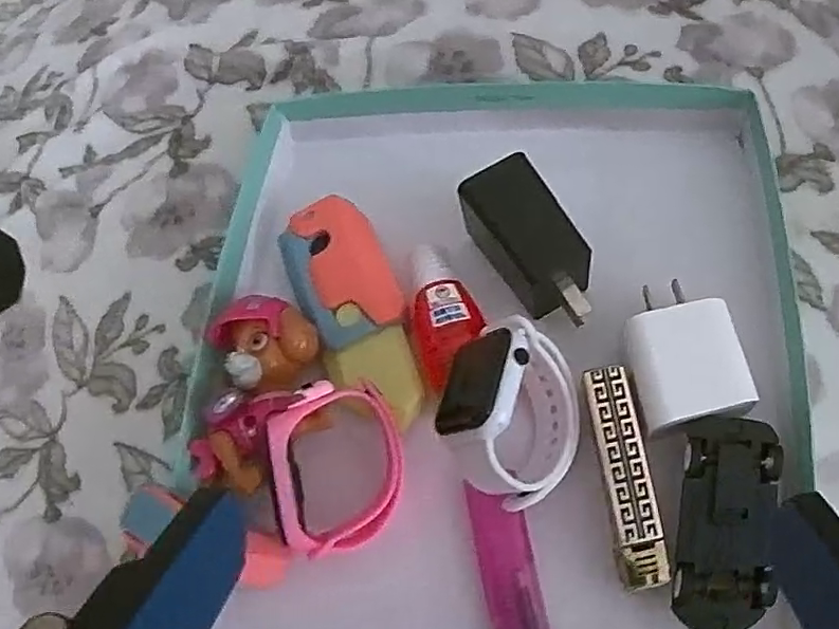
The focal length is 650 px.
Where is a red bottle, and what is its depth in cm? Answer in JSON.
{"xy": [447, 316], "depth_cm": 24.6}
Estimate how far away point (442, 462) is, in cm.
24.2
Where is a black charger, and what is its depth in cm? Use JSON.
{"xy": [511, 216], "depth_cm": 24.1}
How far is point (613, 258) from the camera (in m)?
0.27
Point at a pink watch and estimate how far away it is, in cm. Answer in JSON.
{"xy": [288, 493], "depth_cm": 21.0}
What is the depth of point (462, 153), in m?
0.30
